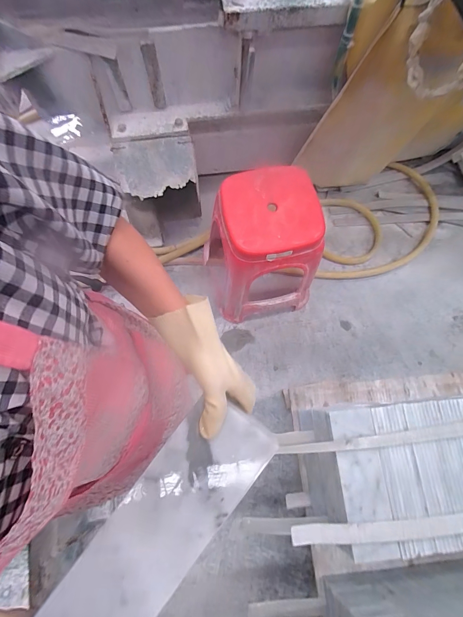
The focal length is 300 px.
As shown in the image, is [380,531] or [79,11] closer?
[380,531]

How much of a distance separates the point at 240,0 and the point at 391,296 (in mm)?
1148

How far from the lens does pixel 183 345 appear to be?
1.156 ft

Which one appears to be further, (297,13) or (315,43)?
(315,43)

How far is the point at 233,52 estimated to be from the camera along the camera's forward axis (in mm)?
923

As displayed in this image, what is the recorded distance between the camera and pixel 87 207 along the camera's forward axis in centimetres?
28.5

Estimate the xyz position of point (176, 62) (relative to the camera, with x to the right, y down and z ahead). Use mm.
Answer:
(-182, -814, 1001)

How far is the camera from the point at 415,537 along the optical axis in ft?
2.13

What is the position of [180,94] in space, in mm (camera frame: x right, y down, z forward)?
(-183, -769, 1086)

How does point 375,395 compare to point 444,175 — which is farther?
point 444,175

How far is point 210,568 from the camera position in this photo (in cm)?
100.6

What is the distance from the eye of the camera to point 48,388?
207 millimetres

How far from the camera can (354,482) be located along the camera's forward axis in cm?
68.7

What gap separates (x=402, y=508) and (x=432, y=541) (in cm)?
8.2

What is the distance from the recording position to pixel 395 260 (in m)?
1.38

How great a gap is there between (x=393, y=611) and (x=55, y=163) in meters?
1.00

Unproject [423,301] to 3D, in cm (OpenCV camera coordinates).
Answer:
(84.0, -3.2, 132.6)

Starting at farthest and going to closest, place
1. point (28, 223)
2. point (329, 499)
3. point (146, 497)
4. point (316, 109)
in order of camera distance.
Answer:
point (316, 109)
point (329, 499)
point (146, 497)
point (28, 223)

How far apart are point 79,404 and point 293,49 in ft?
3.91

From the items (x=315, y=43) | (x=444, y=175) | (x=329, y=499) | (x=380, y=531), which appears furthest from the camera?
(x=444, y=175)

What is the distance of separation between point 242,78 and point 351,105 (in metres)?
0.37

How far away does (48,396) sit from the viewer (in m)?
0.21

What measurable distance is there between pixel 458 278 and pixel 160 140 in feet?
4.49
